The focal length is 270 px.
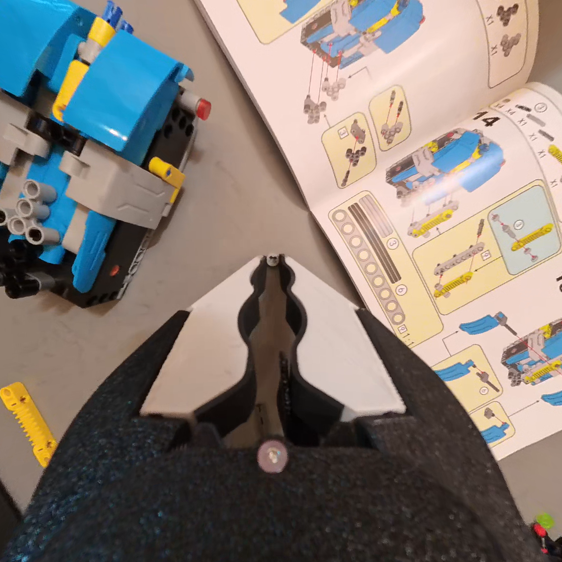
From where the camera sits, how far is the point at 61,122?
4.16 inches

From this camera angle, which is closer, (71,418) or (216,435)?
(216,435)

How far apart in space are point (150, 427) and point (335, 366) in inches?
1.88

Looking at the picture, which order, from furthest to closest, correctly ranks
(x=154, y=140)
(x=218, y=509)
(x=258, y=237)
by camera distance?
(x=258, y=237) → (x=154, y=140) → (x=218, y=509)

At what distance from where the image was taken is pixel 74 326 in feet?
0.527

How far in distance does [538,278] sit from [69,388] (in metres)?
0.280

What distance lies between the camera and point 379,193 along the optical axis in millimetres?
141

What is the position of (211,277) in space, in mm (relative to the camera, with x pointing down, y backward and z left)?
(-2, -157, 41)

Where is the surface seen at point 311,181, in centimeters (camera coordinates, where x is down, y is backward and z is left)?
(-5.1, -14.0, -1.6)

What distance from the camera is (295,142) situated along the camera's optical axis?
0.435ft

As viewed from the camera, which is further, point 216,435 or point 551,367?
point 551,367

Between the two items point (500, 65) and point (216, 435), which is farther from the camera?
point (500, 65)

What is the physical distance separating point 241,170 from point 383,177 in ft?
0.253

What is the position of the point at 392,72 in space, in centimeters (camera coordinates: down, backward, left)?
(-9.7, -12.7, -5.1)

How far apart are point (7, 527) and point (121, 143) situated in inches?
9.65

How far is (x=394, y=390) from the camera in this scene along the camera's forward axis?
68mm

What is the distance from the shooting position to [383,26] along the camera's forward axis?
0.412 ft

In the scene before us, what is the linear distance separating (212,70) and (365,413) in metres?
0.177

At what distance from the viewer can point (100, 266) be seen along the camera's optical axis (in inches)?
5.02

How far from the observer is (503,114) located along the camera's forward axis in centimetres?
13.6

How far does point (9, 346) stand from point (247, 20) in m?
0.229

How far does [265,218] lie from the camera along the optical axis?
15.4cm

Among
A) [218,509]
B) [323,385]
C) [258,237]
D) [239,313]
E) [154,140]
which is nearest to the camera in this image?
[218,509]
